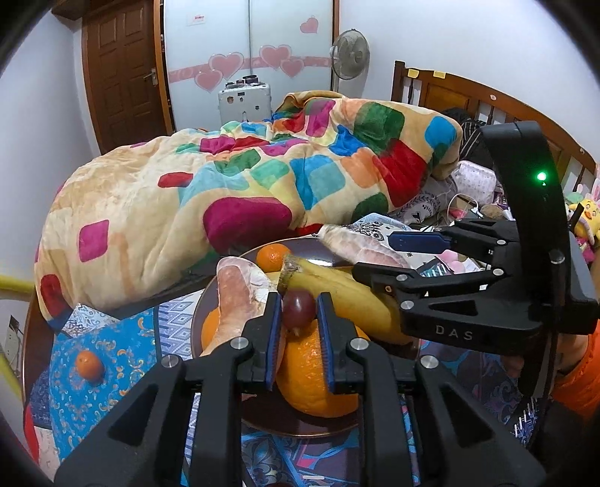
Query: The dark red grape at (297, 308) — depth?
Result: 12.0 cm
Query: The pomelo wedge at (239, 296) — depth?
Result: 13.3 cm
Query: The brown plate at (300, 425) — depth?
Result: 11.8 cm
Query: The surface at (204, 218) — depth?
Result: 34.7 cm
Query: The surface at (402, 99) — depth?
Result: 126.2 cm
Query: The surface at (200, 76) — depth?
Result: 133.0 cm
